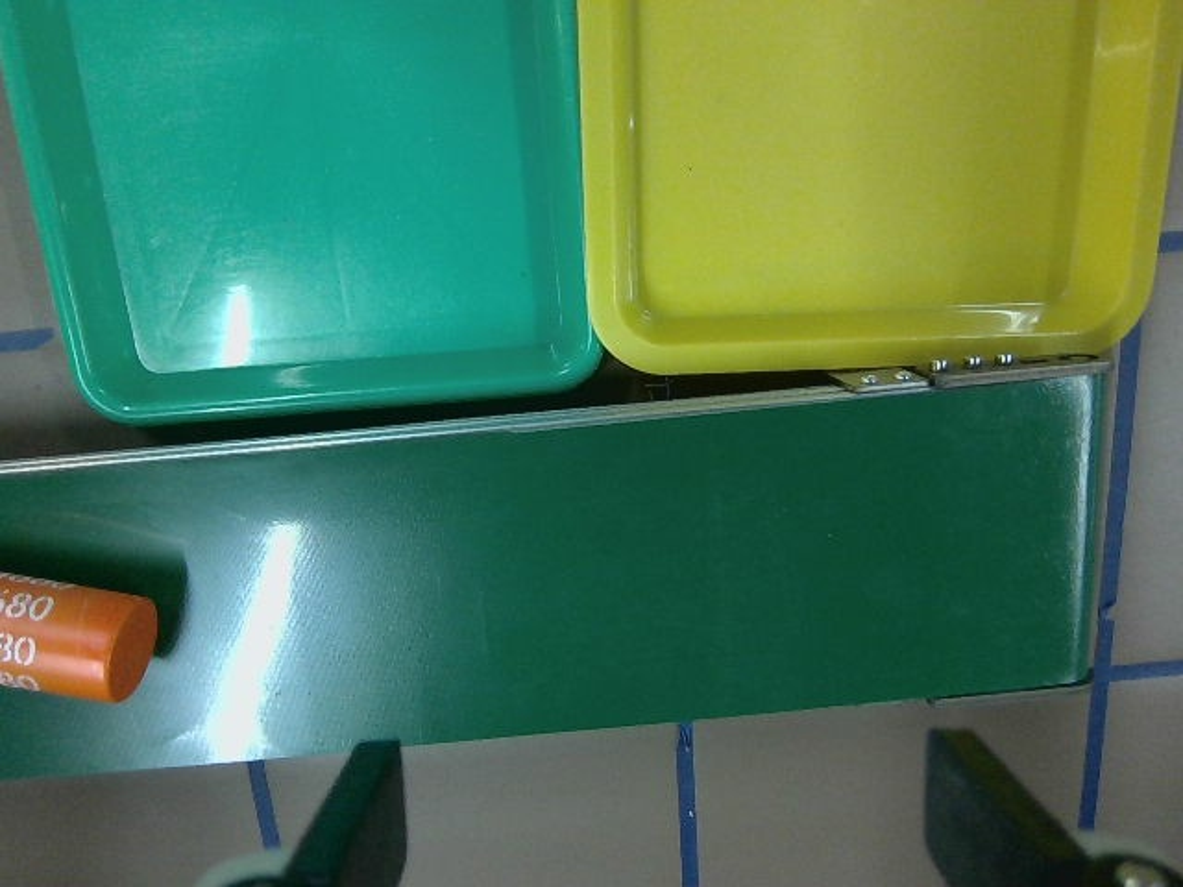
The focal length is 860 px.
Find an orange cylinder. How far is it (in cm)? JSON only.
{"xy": [80, 642], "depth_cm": 35.5}
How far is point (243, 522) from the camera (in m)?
0.377
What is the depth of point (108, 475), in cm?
37.1
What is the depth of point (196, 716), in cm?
40.1
